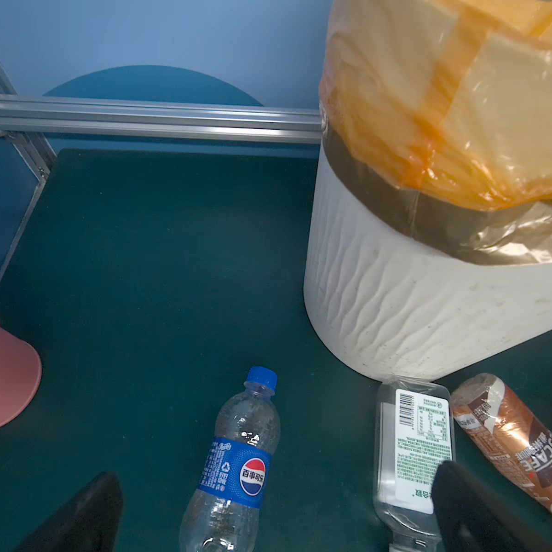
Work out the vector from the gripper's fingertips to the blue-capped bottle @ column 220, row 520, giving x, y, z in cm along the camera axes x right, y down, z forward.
[-3.8, 10.6, 14.9]
